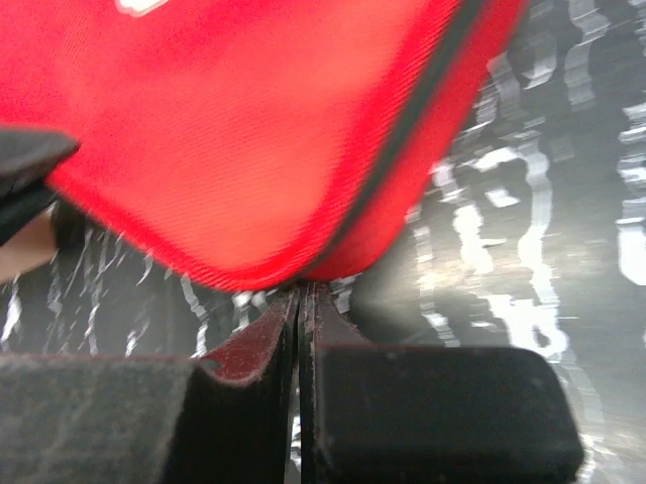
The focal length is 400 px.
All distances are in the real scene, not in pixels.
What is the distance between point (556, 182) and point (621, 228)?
3.5cm

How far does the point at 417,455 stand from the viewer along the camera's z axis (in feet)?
0.093

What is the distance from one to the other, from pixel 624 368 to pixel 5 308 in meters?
0.370

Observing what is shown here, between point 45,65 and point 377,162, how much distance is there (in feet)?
0.547

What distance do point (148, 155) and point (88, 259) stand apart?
0.495ft

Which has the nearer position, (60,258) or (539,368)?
(539,368)

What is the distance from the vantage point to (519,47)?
0.206 meters

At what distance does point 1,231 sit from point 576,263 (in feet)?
0.811

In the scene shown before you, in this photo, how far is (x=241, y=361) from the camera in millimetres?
75

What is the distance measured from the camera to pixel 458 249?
7.86 inches

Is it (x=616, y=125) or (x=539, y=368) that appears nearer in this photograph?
(x=539, y=368)

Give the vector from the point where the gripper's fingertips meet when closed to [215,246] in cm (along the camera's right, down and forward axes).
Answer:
(-2.7, -1.7, -2.0)

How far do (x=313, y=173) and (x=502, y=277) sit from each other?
0.395 feet

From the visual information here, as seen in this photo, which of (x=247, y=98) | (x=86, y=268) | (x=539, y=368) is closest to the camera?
(x=539, y=368)

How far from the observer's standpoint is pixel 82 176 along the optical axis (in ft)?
0.512

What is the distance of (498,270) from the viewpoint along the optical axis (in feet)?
0.634

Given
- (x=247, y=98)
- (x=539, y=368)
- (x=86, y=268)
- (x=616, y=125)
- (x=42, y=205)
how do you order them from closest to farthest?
(x=539, y=368) → (x=247, y=98) → (x=42, y=205) → (x=616, y=125) → (x=86, y=268)

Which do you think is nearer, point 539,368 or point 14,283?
point 539,368

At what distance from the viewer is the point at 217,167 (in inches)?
5.27

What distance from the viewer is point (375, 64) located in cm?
12.2

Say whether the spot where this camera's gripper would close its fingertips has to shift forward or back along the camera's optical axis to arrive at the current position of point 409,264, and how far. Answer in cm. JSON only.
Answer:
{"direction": "forward", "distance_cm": 5.6}

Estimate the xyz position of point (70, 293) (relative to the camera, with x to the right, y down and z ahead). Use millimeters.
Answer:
(-169, 32, 261)

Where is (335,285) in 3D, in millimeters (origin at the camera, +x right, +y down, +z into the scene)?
(6, 22, 214)

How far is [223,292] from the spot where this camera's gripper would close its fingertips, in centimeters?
9.6

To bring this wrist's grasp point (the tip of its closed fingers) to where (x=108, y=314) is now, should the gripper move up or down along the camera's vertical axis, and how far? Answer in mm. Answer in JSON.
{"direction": "down", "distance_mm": 27}

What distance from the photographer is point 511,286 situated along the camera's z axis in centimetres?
19.1

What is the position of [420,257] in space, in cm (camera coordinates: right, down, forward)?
(5.0, 0.6, 20.4)
